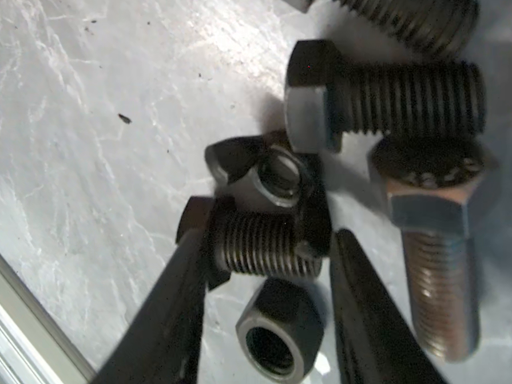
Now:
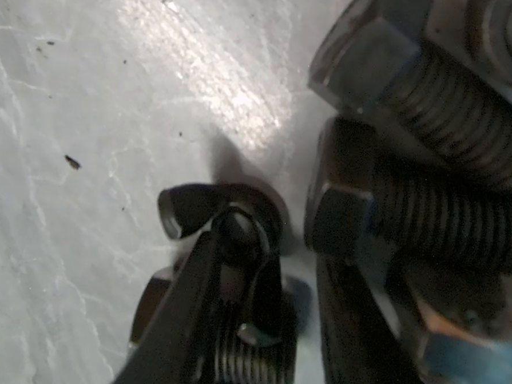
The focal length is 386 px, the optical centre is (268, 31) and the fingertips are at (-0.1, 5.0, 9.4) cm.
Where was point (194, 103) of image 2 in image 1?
[205, 45]
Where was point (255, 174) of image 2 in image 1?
[264, 98]
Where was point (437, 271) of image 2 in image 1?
[402, 151]
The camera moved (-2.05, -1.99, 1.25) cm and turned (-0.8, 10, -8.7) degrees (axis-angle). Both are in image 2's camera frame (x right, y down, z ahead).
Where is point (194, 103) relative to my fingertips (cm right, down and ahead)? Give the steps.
In image 1: (205, 45)
Lens distortion: small
With the camera's turn undone = (205, 45) rotated by (0.8, -10, 8.7) degrees = (132, 25)
Shift in y = 25 - 103 = -78 px
Pixels from centre = 25 - 31 = -6 px
Depth = (focal length · move down - pixels from centre · move ahead) / shift = (386 · (-1.99) - (-6) · 1.25) / (-78) = (-768.14 - (-7.5)) / (-78) = -760.64 / (-78) = 9.8 cm
Right of the camera = (x - centre x) · depth / focal length = (194 - 268) · 9.8 / 386 = -1.9 cm
Down from the camera = (y - centre y) · depth / focal length = (103 - 31) · 9.8 / 386 = 1.8 cm
From the fingertips = (right, down, depth) - fingertips = (-1.9, 1.8, 9.8) - (-0.1, 5.0, 9.4) = (-1.8, -3.2, 0.4) cm
Between the fingers? no
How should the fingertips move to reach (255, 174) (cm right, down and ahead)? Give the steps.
In image 1: (264, 98)
Lens distortion: small
With the camera's turn undone = (264, 98) rotated by (0.8, -10, 8.7) degrees = (186, 87)
Shift in y = 87 - 174 = -87 px
Pixels from centre = 87 - 31 = 56 px
Depth = (focal length · move down - pixels from centre · move ahead) / shift = (386 · (-1.99) - 56 · 1.25) / (-87) = (-768.14 - 70) / (-87) = -838.14 / (-87) = 9.6 cm
Right of the camera ≈ -0.3 cm
Down from the camera ≈ 3.4 cm
From the fingertips = (right, down, depth) - fingertips = (-0.3, 3.4, 9.6) - (-0.1, 5.0, 9.4) = (-0.2, -1.6, 0.2) cm
Between the fingers? maybe
